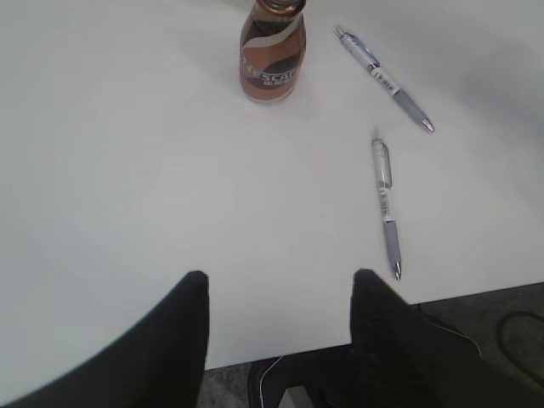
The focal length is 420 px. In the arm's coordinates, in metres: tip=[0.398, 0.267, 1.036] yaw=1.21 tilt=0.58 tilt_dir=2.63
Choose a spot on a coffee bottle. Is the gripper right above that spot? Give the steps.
Coffee bottle: at (273, 42)
Going straight down, the gripper lands at: (246, 284)
Error right in the picture ≈ 0.013 m
Error up in the picture ≈ 0.186 m
Picture right, in the arm's axes = (cos(yaw), sin(yaw)) = (cos(1.21), sin(1.21)) = (0.353, 0.936)
Picture up, in the arm's axes = (-sin(yaw), cos(yaw)) = (-0.936, 0.353)
Move = error right · picture right + error up · picture up = 0.013 · (0.353, 0.936) + 0.186 · (-0.936, 0.353) = (-0.170, 0.078) m
New position = tip + move = (0.398, 0.267) + (-0.170, 0.078) = (0.228, 0.345) m
Distance to move = √((-0.170)² + 0.078²) = 0.187 m
Lined up (within 0.02 m)? 0.187 ≥ 0.02, so no
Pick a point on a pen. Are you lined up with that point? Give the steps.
Pen: at (350, 42)
Going straight down, the gripper lands at: (246, 284)
Error right in the picture ≈ 0.104 m
Error up in the picture ≈ 0.251 m
Picture right, in the arm's axes = (cos(yaw), sin(yaw)) = (cos(1.21), sin(1.21)) = (0.353, 0.936)
Picture up, in the arm's axes = (-sin(yaw), cos(yaw)) = (-0.936, 0.353)
Move = error right · picture right + error up · picture up = 0.104 · (0.353, 0.936) + 0.251 · (-0.936, 0.353) = (-0.198, 0.186) m
New position = tip + move = (0.398, 0.267) + (-0.198, 0.186) = (0.200, 0.453) m
Distance to move = √((-0.198)² + 0.186²) = 0.272 m
Lined up (within 0.02 m)? 0.272 ≥ 0.02, so no
